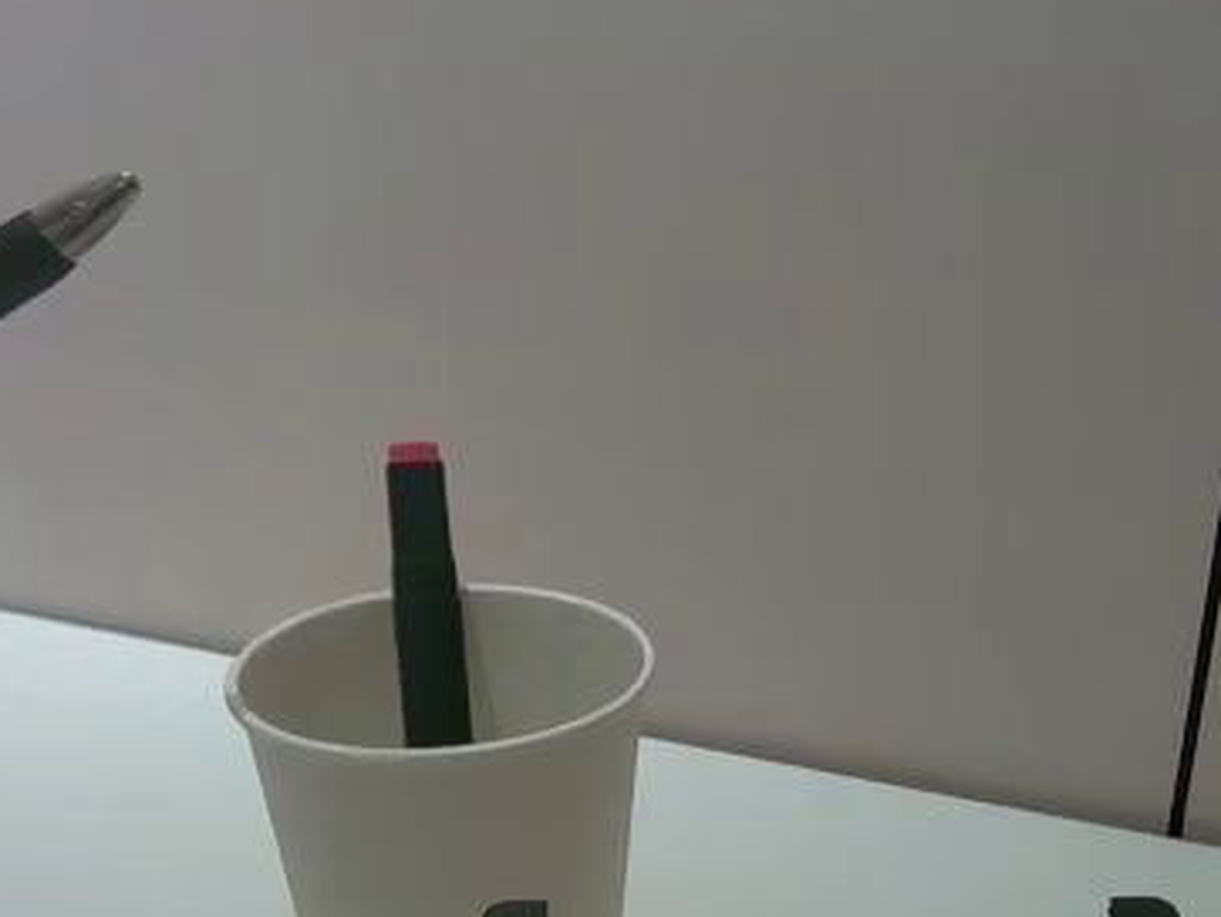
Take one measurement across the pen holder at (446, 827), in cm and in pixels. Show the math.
Actual span ≈ 7.1 cm
Opposite edges: (276, 836), (625, 872)
Span in pixels = √((625 − 276)² + (872 − 836)²) = 351 px
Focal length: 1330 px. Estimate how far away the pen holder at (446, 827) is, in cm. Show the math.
Depth = focal length × actual span ÷ span in pixels = 1330 × 7.1 ÷ 351 = 26.9 cm
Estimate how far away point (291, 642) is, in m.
0.29
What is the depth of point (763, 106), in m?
0.40
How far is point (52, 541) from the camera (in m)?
0.58
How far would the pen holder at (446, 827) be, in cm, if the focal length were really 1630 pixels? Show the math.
Depth = focal length × actual span ÷ span in pixels = 1630 × 7.1 ÷ 351 = 33.0 cm
